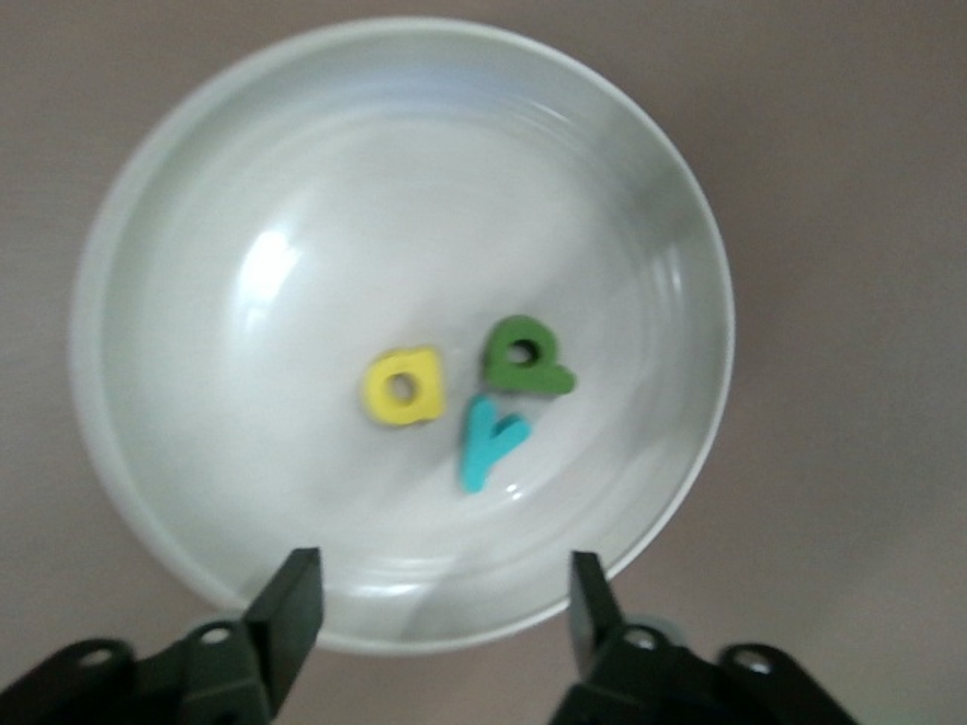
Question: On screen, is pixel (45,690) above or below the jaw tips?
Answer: below

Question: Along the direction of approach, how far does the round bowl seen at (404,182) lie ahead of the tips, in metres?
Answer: around 0.031 metres

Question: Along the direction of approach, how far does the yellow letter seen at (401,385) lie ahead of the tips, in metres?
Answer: around 0.041 metres

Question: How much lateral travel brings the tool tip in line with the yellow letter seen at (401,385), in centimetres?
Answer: left: 1.8 centimetres

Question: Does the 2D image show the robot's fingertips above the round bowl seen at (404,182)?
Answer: no

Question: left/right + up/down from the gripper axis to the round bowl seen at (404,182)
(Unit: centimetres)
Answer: left: 1.5 centimetres and up: 11.4 centimetres

